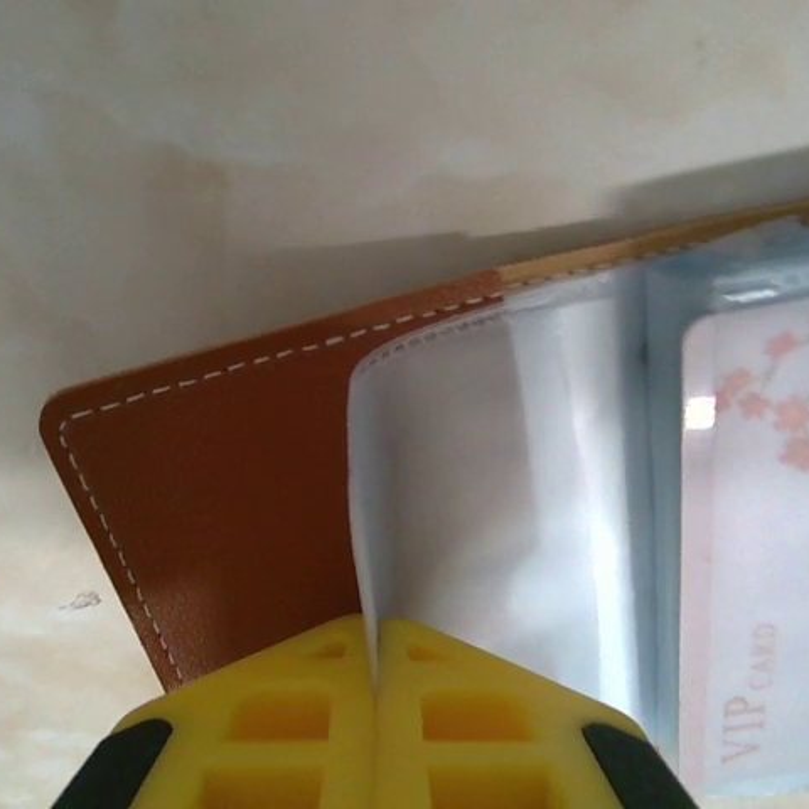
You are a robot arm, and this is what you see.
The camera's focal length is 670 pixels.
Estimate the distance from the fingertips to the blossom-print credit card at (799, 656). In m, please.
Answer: ~0.064 meters
